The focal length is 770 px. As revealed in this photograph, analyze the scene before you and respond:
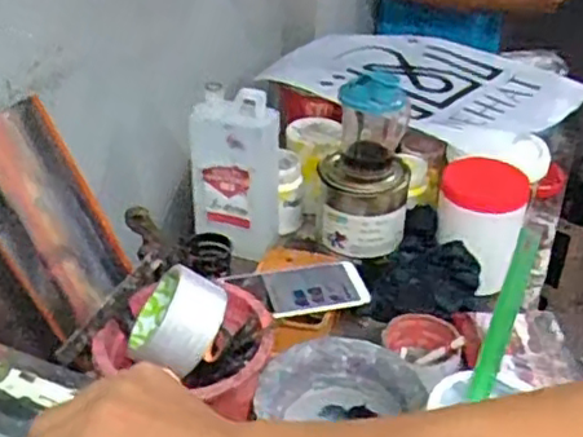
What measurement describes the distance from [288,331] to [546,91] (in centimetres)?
55.8

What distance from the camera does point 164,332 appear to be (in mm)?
660

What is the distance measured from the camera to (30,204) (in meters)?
0.738

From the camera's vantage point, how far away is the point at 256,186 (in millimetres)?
927

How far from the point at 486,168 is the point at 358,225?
0.559ft

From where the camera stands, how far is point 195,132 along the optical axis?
91.2 cm

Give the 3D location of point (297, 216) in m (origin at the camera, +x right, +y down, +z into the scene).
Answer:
(0.009, -0.003, 1.021)

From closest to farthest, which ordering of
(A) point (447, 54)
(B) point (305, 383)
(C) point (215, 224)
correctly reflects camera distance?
(B) point (305, 383) → (C) point (215, 224) → (A) point (447, 54)

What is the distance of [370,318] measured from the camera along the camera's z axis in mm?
889

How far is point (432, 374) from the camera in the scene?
0.751m

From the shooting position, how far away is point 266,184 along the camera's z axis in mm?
938

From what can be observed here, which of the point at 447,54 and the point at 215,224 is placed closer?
the point at 215,224

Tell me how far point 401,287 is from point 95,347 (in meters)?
0.370

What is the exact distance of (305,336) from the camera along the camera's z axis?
794 mm

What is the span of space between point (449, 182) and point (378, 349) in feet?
0.776

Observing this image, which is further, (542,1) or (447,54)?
(542,1)

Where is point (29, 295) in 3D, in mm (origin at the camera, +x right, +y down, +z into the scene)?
(-244, 71, 724)

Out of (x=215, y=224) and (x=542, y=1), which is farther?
(x=542, y=1)

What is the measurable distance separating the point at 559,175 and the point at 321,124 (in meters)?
0.369

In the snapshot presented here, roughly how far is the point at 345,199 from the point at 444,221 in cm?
11.8

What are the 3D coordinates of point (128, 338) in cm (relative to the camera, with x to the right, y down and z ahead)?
(-14.8, 10.9, 70.5)

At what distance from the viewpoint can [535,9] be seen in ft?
5.451

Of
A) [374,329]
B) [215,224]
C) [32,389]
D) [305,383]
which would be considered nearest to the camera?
[32,389]
